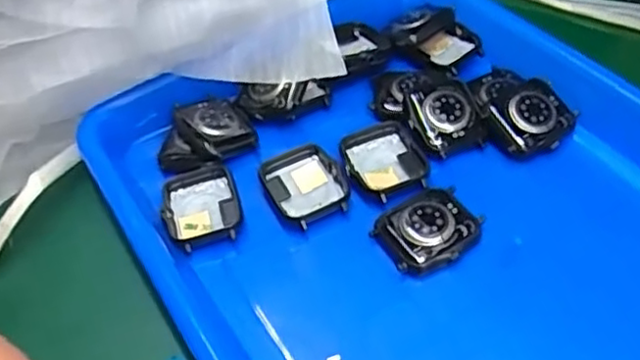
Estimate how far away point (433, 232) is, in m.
0.31
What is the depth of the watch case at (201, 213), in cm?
33.6
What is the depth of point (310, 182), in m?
0.33
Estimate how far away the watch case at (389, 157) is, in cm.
34.2
